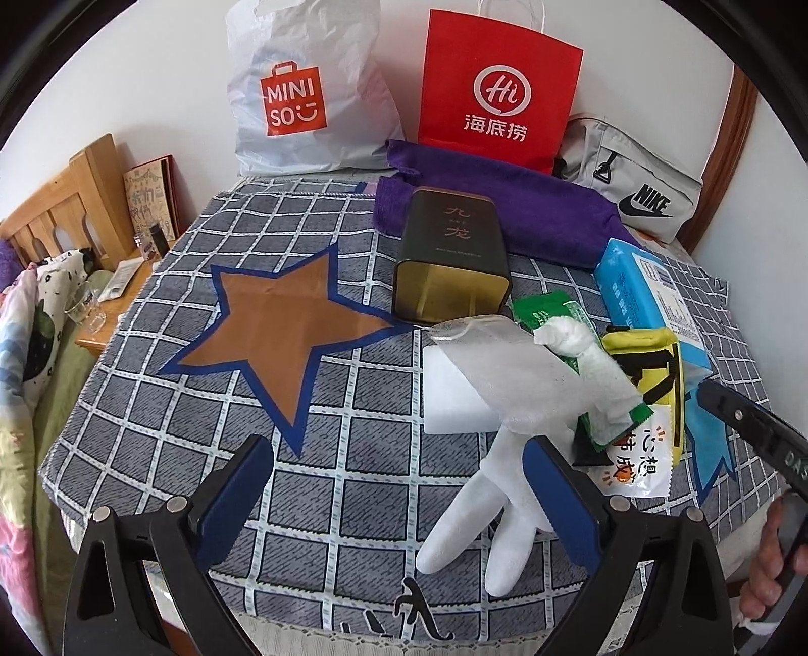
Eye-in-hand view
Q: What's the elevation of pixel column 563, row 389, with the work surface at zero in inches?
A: 2.2 inches
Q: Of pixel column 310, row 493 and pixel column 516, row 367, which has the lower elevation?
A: pixel column 310, row 493
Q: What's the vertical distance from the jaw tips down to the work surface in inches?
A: 2.2 inches
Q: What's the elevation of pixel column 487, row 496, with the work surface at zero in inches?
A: 1.1 inches
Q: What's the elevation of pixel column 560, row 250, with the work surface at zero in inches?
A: 0.8 inches
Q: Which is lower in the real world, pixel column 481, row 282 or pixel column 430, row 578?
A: pixel column 430, row 578
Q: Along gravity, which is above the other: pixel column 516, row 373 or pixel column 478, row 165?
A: pixel column 516, row 373
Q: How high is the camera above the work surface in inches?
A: 7.2 inches
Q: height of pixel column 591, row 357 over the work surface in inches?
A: 2.0 inches
